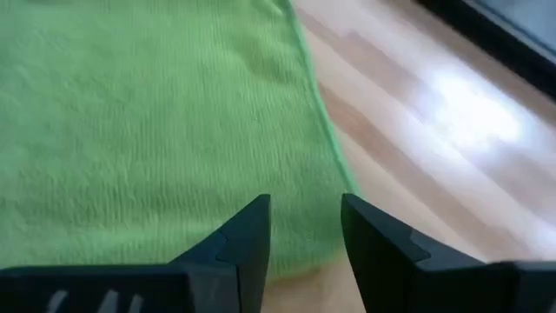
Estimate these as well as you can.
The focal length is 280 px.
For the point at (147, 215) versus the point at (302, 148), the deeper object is the point at (302, 148).
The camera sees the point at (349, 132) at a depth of 156 millimetres.
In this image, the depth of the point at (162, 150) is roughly 130 millimetres.
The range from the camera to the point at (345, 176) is 137 millimetres.
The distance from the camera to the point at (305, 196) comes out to 128 millimetres.
